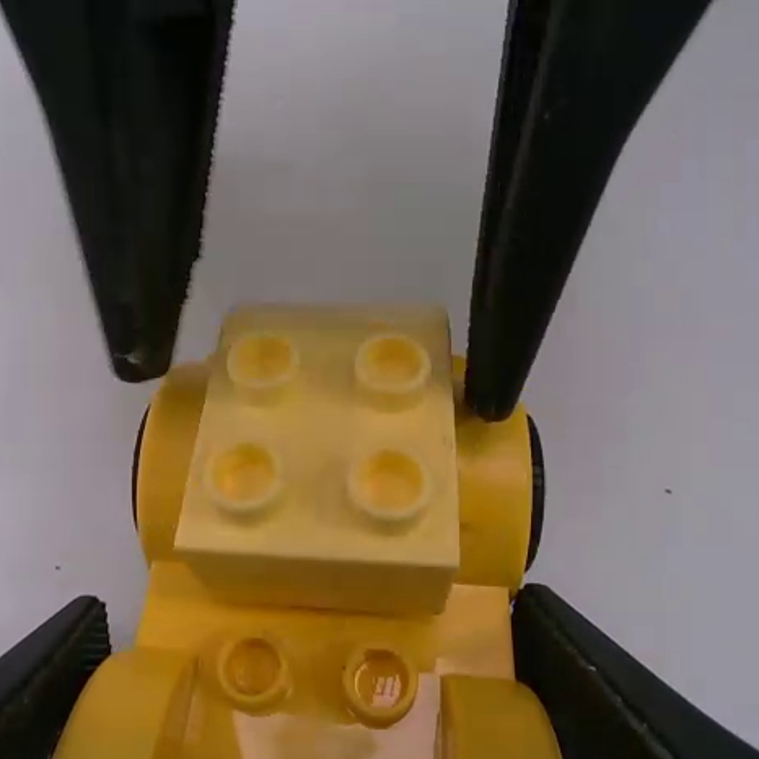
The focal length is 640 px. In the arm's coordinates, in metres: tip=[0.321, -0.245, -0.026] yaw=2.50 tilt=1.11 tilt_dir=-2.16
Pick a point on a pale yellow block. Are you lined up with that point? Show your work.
Pale yellow block: pixel (315, 414)
Where the gripper would land if lowered vertically: (307, 627)
Error right in the picture ≈ 0.004 m
Error up in the picture ≈ 0.017 m
Picture right, in the arm's axes = (cos(yaw), sin(yaw)) = (cos(2.50), sin(2.50)) = (-0.801, 0.598)
Picture up, in the arm's axes = (-sin(yaw), cos(yaw)) = (-0.598, -0.801)
Move = error right × picture right + error up × picture up = 0.004 × (-0.801, 0.598) + 0.017 × (-0.598, -0.801) = (-0.013, -0.011) m
Target = tip + move = (0.321, -0.245) + (-0.013, -0.011) = (0.308, -0.256) m
Distance to move = √((-0.013)² + (-0.011)²) = 0.017 m
Lined up (within 0.02 m)? 0.017 < 0.02, so yes
